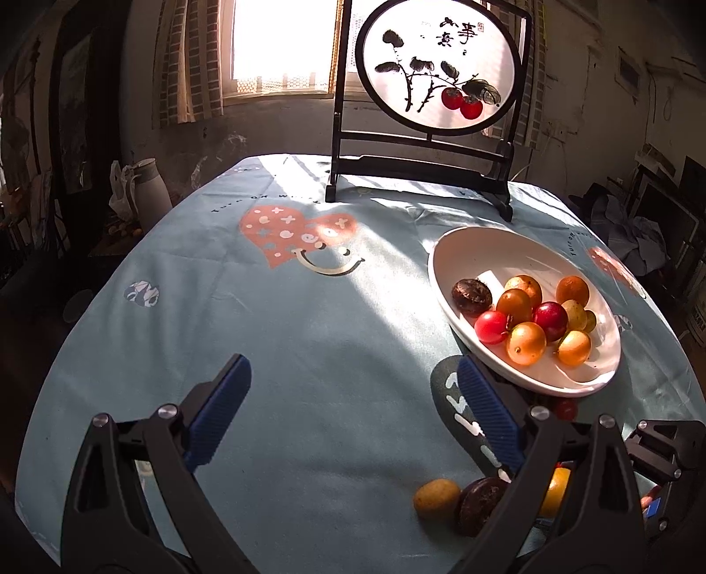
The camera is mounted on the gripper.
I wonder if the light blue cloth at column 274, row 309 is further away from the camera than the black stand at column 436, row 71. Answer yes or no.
No.
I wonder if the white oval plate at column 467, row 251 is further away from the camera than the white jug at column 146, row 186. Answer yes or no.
No.
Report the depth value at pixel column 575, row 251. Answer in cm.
Pixel column 575, row 251 sits about 38 centimetres away.
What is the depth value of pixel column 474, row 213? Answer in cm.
It's 44 centimetres away.
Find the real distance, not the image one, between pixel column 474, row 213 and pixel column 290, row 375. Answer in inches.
I'd say 16 inches.
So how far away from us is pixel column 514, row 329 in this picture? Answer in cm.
The camera is 20 centimetres from pixel column 514, row 329.
